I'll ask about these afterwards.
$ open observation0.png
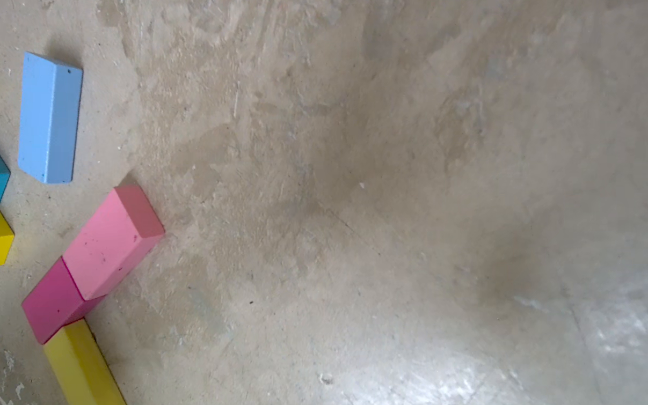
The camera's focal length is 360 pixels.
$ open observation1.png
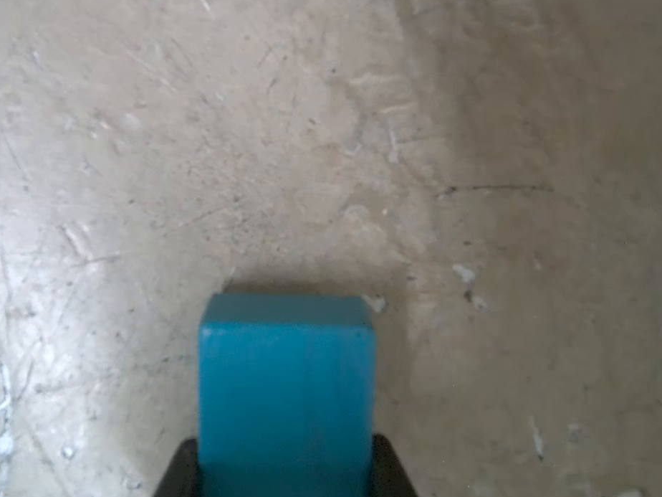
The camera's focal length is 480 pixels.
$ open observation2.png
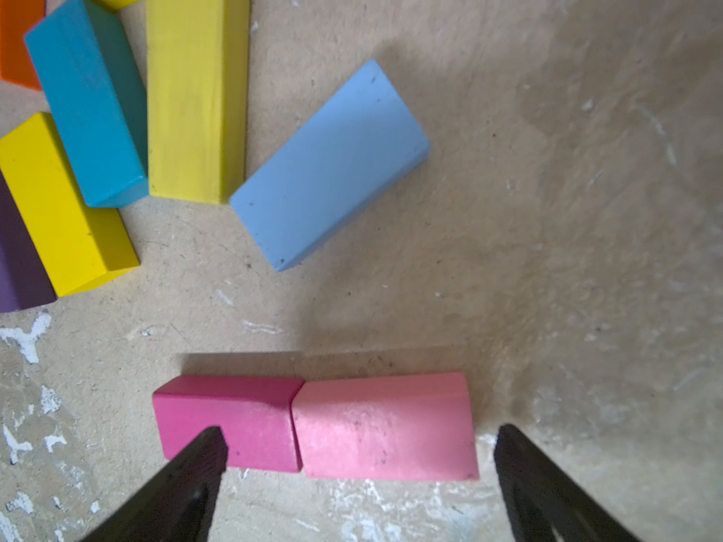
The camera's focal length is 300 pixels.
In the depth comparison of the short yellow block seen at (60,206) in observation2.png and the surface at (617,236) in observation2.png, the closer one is the surface at (617,236) in observation2.png.
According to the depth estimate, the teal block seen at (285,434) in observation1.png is 85 mm from the camera.
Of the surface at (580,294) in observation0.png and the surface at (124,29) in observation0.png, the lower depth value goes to the surface at (580,294) in observation0.png.
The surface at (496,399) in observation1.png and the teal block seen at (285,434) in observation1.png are 54 mm apart.
